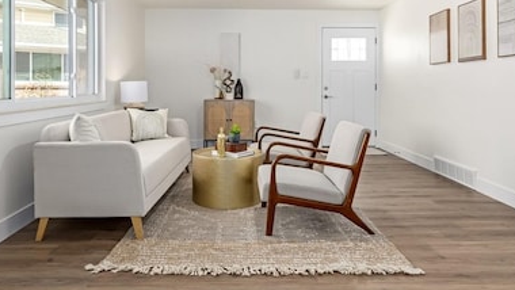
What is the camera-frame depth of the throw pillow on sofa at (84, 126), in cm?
314.6
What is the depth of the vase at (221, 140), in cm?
380.7
